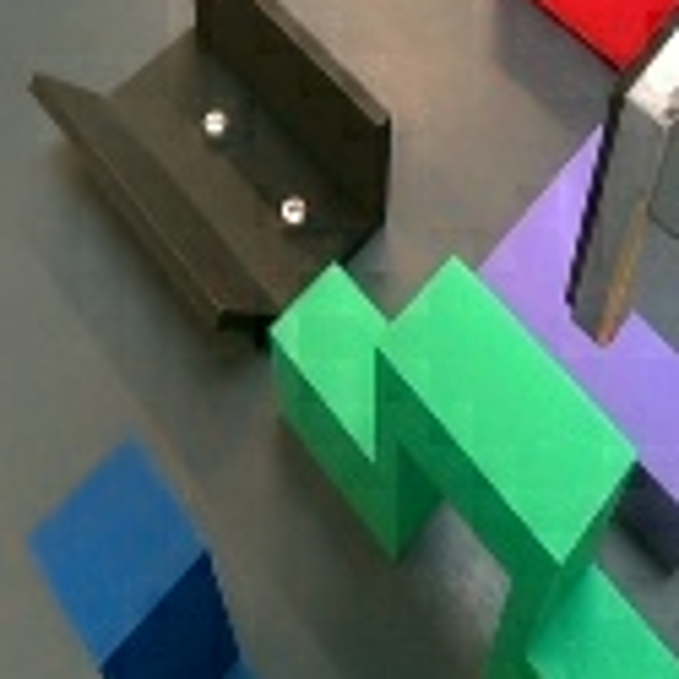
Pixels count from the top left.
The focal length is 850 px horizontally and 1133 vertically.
Which is closer: the surface at (323, 638), the surface at (105, 35)? Tell me briefly.
That would be the surface at (323, 638).
How far from the camera would you say the fixture at (225, 154) is in millimetres? Tell me briefly.
Roughly 360 mm.
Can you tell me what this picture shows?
It shows a close view of brightly coloured angular blocks and a dark channel-shaped piece on a grey surface, with part of a gripper at the right edge.
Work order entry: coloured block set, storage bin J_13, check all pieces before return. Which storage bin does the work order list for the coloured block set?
The work order lists storage bin J_13.
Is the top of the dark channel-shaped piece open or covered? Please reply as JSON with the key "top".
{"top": "open"}
What's the straight distance from the fixture at (225, 154) over to the surface at (105, 35) in millimetres? Tell me briefly.
Estimated: 88 mm.
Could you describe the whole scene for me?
Several angular pieces in green, blue, purple and red are spread over a plain grey surface, some of them cut off by the edges of the picture. A dark channel-shaped piece with two shiny round metal spots sits at the upper left. Part of what looks like a metallic gripper finger reaches in from the right, over the purple piece.
What's the camera depth reading for the surface at (551, 328) in millimetres? Tell me briefly.
Maybe 294 mm.
